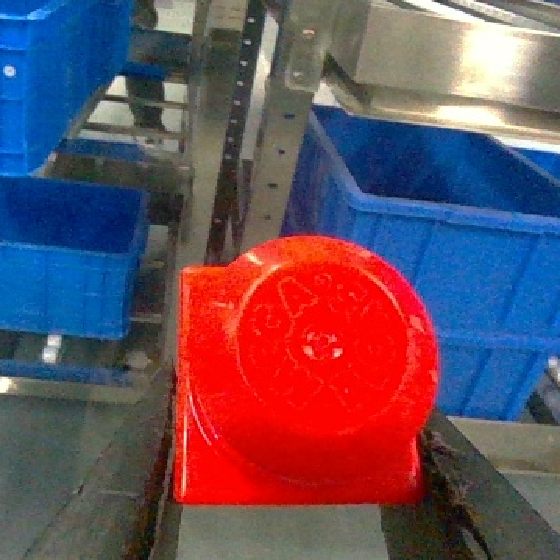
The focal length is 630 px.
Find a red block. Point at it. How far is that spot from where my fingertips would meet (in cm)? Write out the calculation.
Where the fingertips would meet: at (274, 383), depth: about 10.1 cm
Red block: at (308, 376), depth: about 6.7 cm
Forward = object depth - fingertip depth = 6.7 - 10.1 = -3.4 cm
Right of the fingertips: about 0.1 cm
Down from the fingertips: about -0.8 cm
Total distance = sqrt(forward^2 + right^2 + down^2) = sqrt((-3.4)^2 + 0.1^2 + (-0.8)^2) = 3.5 cm
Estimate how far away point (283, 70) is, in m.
0.717
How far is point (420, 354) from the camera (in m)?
0.070
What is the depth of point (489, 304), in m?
0.815
